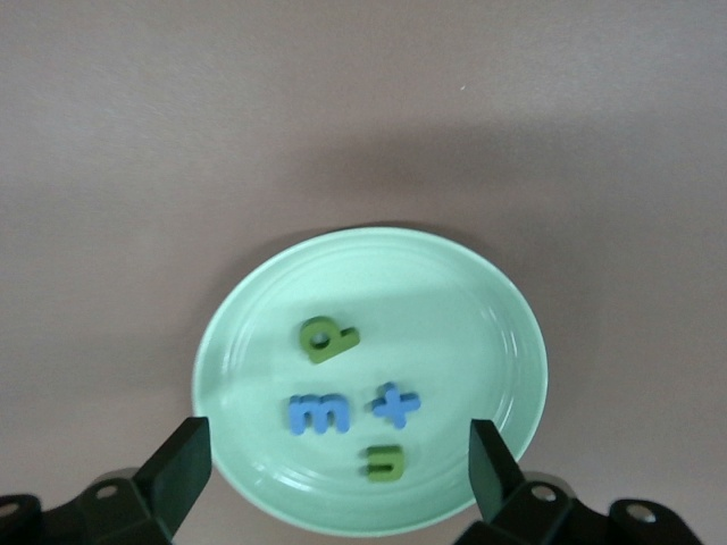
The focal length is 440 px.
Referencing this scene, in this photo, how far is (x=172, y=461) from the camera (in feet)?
0.40

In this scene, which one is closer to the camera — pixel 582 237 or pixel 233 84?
pixel 233 84

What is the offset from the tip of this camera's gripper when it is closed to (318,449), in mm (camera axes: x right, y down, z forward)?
(-21, 49, 120)

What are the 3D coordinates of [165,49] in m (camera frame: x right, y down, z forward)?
(-0.098, -0.111, 0.213)

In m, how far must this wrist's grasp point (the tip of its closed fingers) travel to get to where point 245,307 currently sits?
0.11

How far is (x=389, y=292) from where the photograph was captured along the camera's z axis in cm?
25.5

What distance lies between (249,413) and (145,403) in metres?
0.06

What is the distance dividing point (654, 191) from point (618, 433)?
0.17 metres

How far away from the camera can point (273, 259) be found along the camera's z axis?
219 mm

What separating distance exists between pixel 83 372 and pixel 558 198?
29.7 centimetres

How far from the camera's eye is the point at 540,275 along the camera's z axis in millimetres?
266

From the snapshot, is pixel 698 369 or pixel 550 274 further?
pixel 698 369

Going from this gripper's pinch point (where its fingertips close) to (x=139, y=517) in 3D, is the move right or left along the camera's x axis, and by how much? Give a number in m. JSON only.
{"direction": "left", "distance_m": 0.037}

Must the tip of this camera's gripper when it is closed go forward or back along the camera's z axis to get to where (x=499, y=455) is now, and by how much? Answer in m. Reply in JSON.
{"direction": "back", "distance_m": 0.040}

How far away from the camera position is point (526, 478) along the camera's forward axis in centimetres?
11.5

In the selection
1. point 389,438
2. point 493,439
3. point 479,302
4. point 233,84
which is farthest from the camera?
point 389,438

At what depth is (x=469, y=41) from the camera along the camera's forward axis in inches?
8.79

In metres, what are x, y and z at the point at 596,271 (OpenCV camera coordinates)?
(0.141, -0.003, 0.268)

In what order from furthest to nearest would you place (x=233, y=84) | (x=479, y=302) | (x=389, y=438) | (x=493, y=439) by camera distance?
(x=389, y=438) > (x=479, y=302) > (x=233, y=84) > (x=493, y=439)

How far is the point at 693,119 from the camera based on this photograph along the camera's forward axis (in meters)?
0.24

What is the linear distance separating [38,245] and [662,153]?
351 millimetres

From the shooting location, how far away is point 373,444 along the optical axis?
0.29m

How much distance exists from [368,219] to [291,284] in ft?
0.18

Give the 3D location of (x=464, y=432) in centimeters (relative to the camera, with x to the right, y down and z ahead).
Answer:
(6.3, 10.1, 28.8)

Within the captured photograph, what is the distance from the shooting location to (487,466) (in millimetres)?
126

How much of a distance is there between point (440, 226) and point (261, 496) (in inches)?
7.69

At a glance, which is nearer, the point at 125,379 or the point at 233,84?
the point at 233,84
